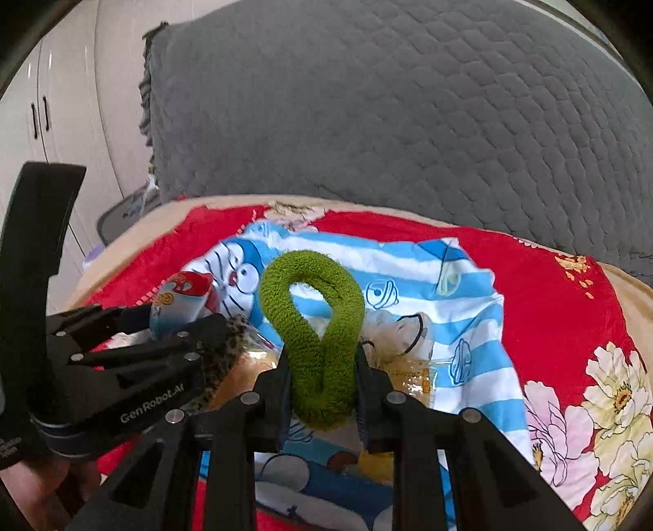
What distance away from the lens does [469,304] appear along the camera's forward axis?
19.3cm

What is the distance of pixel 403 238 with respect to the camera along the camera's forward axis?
337 millimetres

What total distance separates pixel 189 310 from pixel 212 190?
1.715 ft

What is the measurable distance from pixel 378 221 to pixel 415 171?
139 millimetres

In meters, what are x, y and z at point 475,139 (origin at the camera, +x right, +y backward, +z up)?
(0.269, -0.330, 0.258)

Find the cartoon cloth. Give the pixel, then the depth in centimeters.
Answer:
(408,262), 23.7 centimeters

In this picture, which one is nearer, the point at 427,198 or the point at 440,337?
the point at 440,337

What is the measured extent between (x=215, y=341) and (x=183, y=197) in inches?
24.31

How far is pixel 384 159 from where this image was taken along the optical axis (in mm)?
411

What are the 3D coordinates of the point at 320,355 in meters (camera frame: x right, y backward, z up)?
(-0.002, -0.102, -0.029)

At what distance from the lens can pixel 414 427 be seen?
6.0 centimetres

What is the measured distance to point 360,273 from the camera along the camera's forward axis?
0.254 meters

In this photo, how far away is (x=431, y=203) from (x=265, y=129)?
1.199 ft

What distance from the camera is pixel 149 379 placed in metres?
0.076

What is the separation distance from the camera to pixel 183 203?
1.797ft

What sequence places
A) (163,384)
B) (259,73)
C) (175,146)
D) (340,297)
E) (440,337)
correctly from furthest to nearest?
(175,146) → (259,73) → (440,337) → (340,297) → (163,384)

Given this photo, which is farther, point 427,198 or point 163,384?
point 427,198

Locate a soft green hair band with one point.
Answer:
[312, 327]

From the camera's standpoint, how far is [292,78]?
363mm
